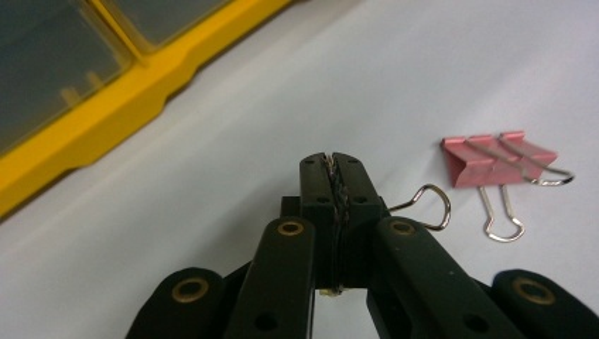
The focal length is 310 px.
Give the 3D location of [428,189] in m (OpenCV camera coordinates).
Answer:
(0.066, 0.010, 0.158)

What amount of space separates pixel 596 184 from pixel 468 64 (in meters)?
0.091

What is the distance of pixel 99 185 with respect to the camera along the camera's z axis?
0.165 m

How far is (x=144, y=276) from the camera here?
149 millimetres

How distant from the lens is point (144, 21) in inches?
5.80

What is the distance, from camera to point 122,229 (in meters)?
0.157

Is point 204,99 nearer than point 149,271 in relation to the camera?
No

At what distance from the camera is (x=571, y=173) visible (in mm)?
158

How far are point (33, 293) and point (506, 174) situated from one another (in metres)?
0.237

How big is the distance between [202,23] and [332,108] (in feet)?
0.283

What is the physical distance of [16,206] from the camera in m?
0.163

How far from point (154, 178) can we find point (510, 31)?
9.00 inches

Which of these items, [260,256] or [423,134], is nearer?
[260,256]

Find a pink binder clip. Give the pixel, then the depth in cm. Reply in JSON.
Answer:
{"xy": [497, 160], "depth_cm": 14.0}

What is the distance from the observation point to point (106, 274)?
0.150 metres

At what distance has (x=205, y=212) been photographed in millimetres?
158

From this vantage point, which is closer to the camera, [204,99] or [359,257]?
[359,257]

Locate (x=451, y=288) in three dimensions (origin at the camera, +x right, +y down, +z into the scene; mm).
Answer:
(28, 22, 56)
